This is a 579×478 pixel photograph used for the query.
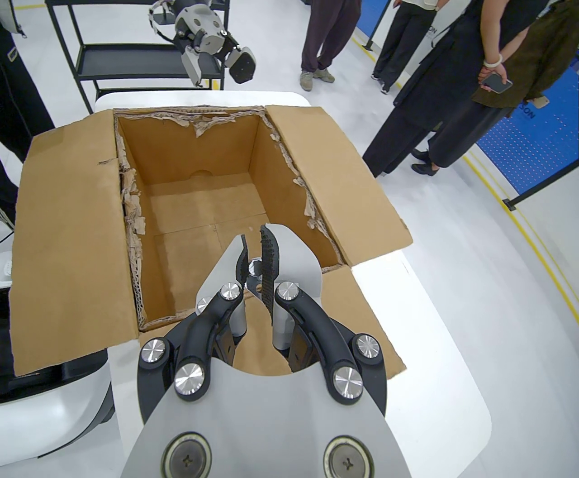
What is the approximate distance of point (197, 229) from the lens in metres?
0.404

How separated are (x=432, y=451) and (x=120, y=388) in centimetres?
49.7

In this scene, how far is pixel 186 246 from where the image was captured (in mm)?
386

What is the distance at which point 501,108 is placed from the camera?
115.6 cm

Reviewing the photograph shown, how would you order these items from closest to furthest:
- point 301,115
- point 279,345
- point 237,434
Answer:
1. point 237,434
2. point 279,345
3. point 301,115

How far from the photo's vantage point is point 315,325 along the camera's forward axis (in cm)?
7.3

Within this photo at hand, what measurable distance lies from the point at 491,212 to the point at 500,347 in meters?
1.238

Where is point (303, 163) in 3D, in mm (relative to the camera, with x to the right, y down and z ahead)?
(34, -101, 319)

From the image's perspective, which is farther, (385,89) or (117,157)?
(385,89)

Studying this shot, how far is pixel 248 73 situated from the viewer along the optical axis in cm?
39.6

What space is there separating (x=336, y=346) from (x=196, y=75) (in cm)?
40.2

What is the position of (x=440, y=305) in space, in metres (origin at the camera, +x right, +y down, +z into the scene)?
(0.970, 0.446, 1.255)

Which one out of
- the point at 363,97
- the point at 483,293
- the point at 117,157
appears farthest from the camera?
the point at 363,97

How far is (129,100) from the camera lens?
50.8 cm

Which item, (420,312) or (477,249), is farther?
(477,249)

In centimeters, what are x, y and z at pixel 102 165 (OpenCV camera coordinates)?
(-20.9, -7.7, 24.7)

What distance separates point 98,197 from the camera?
0.752 ft

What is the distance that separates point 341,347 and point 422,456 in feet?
1.522

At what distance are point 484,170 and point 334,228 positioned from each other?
288.0 cm

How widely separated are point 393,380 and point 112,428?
923mm

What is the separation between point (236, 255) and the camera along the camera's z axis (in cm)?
10.8

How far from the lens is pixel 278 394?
0.185 feet
